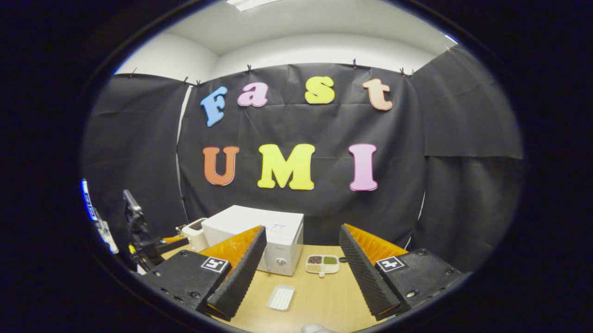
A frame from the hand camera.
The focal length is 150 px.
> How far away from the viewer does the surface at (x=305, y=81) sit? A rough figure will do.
85 cm.
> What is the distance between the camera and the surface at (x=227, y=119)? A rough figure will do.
93 cm.
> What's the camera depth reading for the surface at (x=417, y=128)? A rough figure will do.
73 cm.
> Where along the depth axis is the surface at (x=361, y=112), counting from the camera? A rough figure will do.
80 cm.
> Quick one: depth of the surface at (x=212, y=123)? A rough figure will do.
93 cm.
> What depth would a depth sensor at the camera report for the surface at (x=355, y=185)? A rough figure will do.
83 cm.
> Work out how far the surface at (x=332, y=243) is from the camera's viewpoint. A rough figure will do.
86 cm.
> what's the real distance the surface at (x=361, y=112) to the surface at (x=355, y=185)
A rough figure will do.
51 cm.
